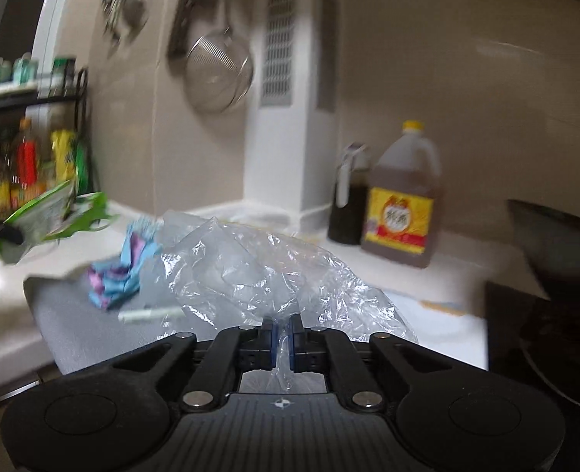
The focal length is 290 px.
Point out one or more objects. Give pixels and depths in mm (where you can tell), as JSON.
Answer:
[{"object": "strainer", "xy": [217, 75], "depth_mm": 450}, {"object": "clear plastic bag", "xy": [248, 267]}, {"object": "dark bottle", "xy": [348, 198], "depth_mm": 532}, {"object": "oil jug", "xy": [401, 206], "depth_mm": 467}, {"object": "blue wrapper", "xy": [117, 275], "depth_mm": 310}, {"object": "dark pan", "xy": [548, 244]}]

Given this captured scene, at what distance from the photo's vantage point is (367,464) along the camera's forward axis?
3.6cm

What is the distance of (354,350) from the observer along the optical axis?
0.081 meters

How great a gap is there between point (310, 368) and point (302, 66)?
1.767 feet

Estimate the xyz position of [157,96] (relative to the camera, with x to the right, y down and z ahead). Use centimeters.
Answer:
(-21.8, -23.3, 40.4)

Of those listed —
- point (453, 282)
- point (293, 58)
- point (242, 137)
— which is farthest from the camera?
point (242, 137)

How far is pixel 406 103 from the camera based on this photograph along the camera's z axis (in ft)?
1.693

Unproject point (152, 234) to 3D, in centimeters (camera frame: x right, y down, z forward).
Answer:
(-21.0, -0.4, 40.9)

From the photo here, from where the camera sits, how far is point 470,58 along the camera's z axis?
1.350ft

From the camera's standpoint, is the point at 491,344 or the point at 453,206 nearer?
the point at 491,344

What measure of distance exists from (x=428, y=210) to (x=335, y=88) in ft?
1.075

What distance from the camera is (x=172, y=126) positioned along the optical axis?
445 mm

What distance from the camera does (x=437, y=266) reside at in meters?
0.488

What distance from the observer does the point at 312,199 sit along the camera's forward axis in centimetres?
58.7

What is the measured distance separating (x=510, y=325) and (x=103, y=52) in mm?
991

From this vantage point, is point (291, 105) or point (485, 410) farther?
point (291, 105)

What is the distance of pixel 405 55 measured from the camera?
0.486 metres

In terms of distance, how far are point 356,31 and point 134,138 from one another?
0.527 metres
